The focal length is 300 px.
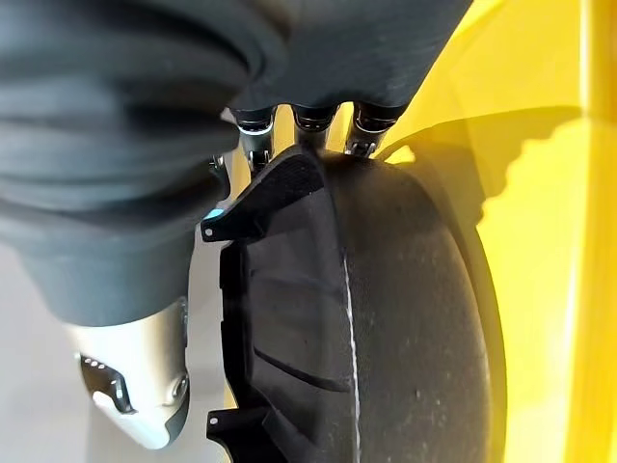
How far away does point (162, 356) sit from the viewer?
3.39 inches

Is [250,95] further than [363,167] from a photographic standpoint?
No

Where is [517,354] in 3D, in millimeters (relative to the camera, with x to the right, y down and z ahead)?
(84, 41, 116)

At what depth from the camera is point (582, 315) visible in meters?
0.098

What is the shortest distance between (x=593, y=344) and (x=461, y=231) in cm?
5.9

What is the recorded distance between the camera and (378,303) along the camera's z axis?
87 mm

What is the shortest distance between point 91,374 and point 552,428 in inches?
5.85

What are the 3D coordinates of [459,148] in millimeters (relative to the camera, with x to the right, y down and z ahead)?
(74, -44, 136)

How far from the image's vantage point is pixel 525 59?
0.361 ft

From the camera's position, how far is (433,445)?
0.087 m

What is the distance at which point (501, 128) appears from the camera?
0.119 m

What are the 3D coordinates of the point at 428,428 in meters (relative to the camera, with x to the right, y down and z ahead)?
(0.038, 0.051, 0.085)

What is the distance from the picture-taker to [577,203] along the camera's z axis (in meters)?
0.099

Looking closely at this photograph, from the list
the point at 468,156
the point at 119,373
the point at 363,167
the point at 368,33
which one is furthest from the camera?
the point at 468,156

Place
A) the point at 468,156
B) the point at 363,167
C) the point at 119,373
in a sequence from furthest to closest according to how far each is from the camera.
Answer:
1. the point at 468,156
2. the point at 363,167
3. the point at 119,373

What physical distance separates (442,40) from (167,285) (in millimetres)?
84

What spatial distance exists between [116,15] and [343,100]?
6.4 cm

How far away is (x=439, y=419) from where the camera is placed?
0.087 metres

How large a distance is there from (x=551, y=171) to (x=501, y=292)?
0.047 meters

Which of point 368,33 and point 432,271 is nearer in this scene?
point 368,33

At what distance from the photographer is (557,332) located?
0.104m

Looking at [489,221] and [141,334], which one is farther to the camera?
[489,221]

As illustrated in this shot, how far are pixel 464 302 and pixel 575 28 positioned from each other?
3.77 inches
